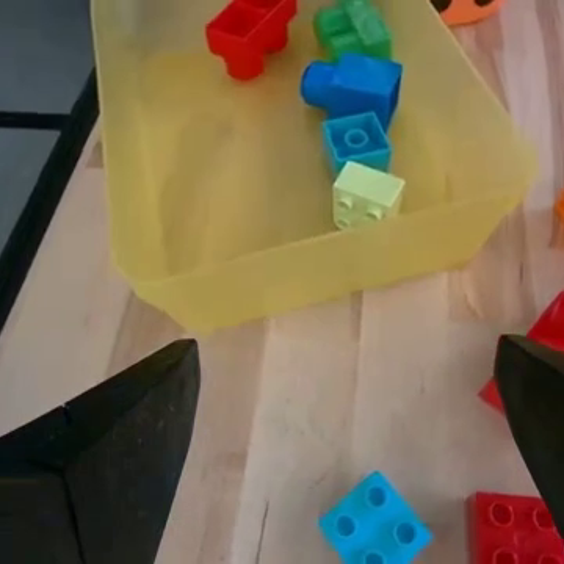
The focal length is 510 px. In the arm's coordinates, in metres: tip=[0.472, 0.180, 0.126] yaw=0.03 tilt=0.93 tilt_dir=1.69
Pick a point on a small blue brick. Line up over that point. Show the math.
Small blue brick: pixel (372, 524)
Going straight down, the gripper lands at: (370, 474)
Offset right in the image ≈ -0.001 m
Offset up in the image ≈ -0.018 m
Image right, in the arm's axes = (cos(yaw), sin(yaw)) = (cos(0.03), sin(0.03)) = (1.000, 0.030)
Image up, in the arm's axes = (-sin(yaw), cos(yaw)) = (-0.030, 1.000)
Move = offset right · image right + offset up · image up = -0.001 · (1.000, 0.030) + (-0.018) · (-0.030, 1.000) = (0.000, -0.018) m
Goal = tip + move = (0.472, 0.180) + (0.000, -0.018) = (0.472, 0.162) m
Length of the move = √(0.000² + (-0.018)²) = 0.018 m
Already lined up (within 0.02 m)? 0.018 < 0.02, so yes
